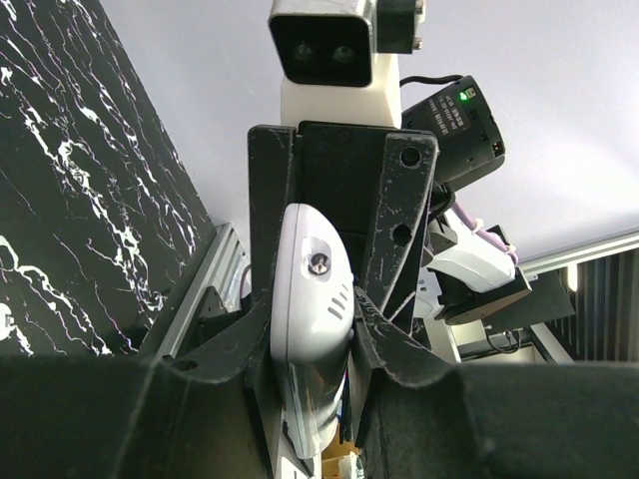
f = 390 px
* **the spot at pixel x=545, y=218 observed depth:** 81 cm.
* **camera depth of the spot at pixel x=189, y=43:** 64 cm.
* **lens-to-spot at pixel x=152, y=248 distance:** 50 cm.
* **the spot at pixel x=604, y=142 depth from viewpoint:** 73 cm.
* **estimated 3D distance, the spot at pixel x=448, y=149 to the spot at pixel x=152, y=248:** 40 cm.
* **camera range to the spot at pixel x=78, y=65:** 46 cm.
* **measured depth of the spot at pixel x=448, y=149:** 23 cm.
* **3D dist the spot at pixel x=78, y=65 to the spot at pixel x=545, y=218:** 86 cm.
